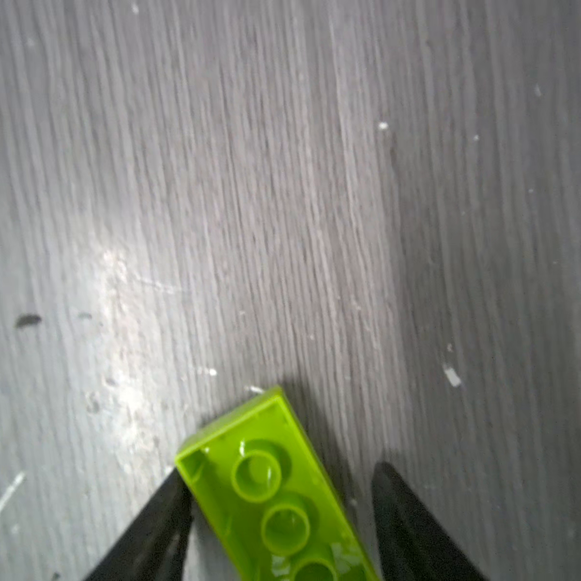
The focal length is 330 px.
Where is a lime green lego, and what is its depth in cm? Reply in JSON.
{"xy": [252, 470], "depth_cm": 8.7}
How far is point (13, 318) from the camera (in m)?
0.095
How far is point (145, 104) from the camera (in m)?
0.092
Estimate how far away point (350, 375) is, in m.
0.098
